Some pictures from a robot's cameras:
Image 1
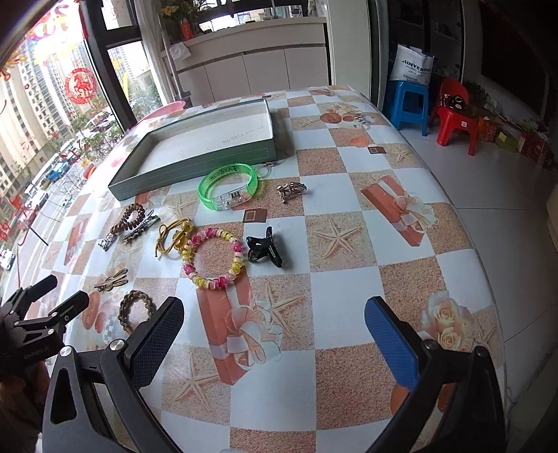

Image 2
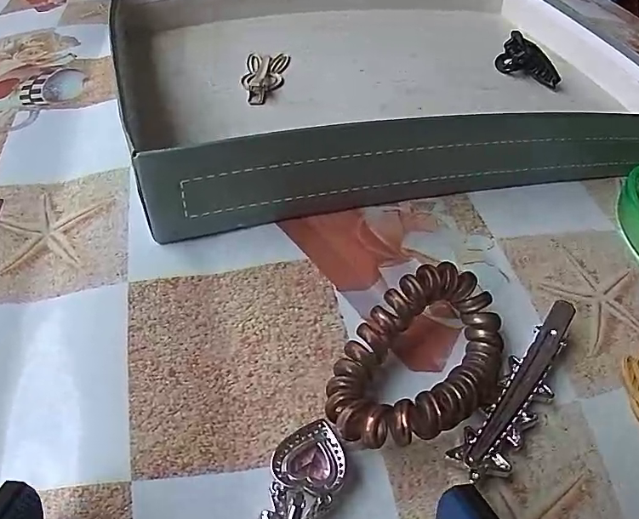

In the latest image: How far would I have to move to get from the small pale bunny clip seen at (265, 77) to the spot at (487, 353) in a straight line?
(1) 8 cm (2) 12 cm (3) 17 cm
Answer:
3
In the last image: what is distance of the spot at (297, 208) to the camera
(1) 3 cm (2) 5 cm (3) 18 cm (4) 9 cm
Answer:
3
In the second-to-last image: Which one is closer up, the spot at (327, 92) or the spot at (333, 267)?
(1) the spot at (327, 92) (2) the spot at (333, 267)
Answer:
2
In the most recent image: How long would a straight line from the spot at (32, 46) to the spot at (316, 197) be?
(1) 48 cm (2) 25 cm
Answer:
2
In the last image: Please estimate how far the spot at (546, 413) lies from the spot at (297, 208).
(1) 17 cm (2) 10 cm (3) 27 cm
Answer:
2
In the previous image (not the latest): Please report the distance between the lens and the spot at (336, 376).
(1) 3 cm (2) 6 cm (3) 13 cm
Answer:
3
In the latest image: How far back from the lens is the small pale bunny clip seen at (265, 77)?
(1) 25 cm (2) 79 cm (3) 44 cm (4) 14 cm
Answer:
1
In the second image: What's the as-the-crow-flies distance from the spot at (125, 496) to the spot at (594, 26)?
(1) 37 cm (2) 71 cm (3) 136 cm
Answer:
1
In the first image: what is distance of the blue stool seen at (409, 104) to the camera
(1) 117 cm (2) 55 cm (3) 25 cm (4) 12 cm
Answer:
1
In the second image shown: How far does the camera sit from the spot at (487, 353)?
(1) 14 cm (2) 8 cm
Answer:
1
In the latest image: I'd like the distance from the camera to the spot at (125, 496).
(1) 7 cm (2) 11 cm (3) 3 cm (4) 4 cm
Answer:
2
